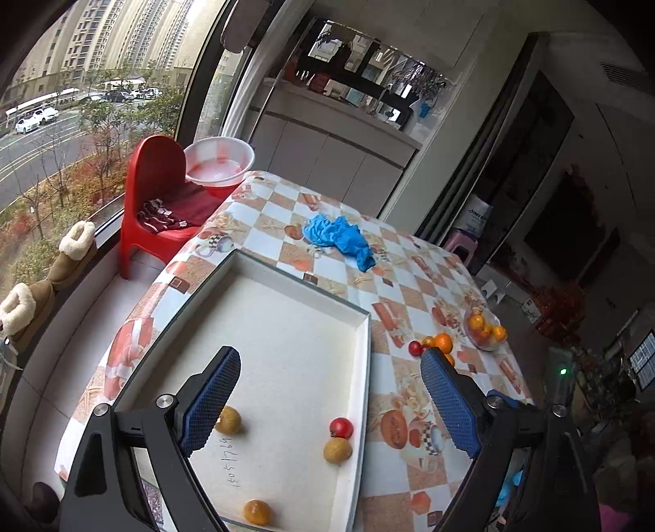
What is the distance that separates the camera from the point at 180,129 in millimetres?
944

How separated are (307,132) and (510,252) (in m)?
2.52

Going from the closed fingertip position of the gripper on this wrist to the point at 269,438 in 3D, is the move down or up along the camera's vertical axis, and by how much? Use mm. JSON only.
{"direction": "down", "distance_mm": 109}

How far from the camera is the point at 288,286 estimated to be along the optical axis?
1.115 feet

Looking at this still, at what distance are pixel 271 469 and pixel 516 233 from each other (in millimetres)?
3064

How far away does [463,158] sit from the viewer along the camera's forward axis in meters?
1.41

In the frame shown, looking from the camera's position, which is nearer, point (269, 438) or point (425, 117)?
point (269, 438)

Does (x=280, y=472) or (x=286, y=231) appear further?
(x=286, y=231)

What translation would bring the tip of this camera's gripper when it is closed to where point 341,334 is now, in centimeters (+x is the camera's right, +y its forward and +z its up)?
(1.5, 20.7, -4.0)

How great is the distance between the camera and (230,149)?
1.15m

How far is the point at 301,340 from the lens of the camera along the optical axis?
0.30 metres

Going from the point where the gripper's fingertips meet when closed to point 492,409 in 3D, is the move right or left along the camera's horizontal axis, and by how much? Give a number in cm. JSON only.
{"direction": "right", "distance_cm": 5.5}

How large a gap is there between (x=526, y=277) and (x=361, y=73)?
10.048 feet

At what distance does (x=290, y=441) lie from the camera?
199 millimetres

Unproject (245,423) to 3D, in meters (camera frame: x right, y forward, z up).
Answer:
(-0.077, 0.193, -0.130)

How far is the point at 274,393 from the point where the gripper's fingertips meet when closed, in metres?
0.14

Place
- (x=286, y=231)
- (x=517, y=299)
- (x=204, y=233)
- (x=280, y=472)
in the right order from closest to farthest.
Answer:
1. (x=280, y=472)
2. (x=204, y=233)
3. (x=286, y=231)
4. (x=517, y=299)

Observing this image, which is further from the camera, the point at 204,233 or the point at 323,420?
the point at 204,233

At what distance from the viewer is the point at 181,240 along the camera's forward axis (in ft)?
2.23

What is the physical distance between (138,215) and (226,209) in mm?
506

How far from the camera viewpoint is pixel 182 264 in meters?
0.29

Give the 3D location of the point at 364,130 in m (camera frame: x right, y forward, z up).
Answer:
(0.222, 1.425, 0.969)

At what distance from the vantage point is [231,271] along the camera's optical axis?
0.33 meters

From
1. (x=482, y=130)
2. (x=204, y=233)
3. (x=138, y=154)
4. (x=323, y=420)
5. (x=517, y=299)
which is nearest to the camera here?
(x=323, y=420)

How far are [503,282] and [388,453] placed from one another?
2923 mm

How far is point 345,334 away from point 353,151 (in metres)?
1.50

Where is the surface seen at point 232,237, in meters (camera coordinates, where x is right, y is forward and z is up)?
(-0.159, 0.388, 0.070)
